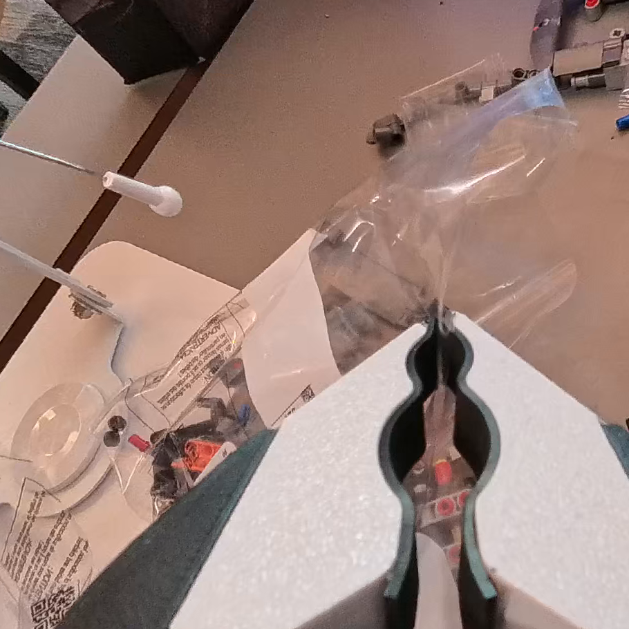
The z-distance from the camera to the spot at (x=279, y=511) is 8 cm.
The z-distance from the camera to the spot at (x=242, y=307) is 30 cm.
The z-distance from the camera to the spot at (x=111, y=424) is 32 cm.
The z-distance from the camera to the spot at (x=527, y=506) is 7 cm.
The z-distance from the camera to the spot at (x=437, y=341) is 12 cm.
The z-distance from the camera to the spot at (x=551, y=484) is 7 cm.
